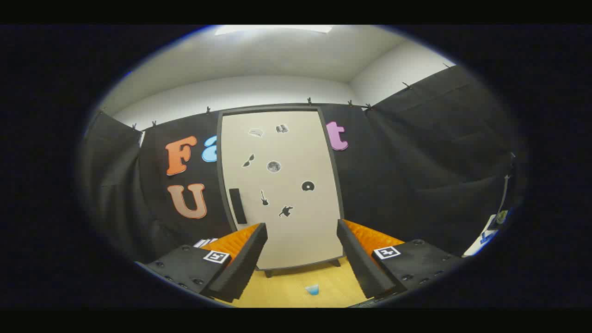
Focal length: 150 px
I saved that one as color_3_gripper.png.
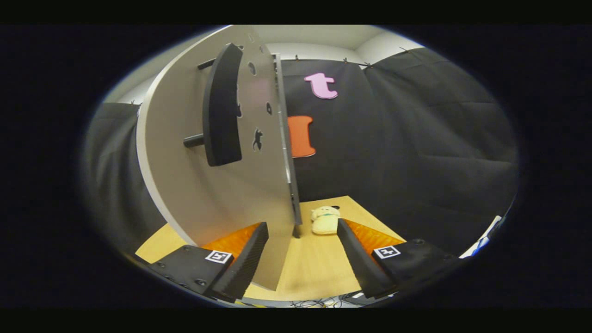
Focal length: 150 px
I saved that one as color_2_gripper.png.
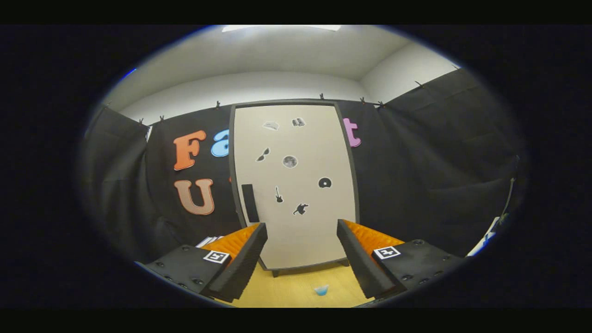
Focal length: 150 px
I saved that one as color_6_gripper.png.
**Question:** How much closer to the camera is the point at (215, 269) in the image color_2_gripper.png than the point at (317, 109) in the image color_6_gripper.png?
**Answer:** 0.427 meters

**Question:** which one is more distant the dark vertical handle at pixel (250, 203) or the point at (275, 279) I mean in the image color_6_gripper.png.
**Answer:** The point at (275, 279)

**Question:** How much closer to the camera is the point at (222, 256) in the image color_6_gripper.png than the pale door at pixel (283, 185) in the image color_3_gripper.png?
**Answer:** 0.397 meters

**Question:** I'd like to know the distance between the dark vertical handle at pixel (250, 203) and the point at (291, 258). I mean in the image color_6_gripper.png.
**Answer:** ~0.268 meters

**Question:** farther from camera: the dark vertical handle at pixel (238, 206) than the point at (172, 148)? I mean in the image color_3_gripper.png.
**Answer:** No

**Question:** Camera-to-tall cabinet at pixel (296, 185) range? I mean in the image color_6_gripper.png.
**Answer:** ~0.441 meters

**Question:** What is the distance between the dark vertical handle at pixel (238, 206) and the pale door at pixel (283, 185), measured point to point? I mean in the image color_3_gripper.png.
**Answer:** ~0.157 meters

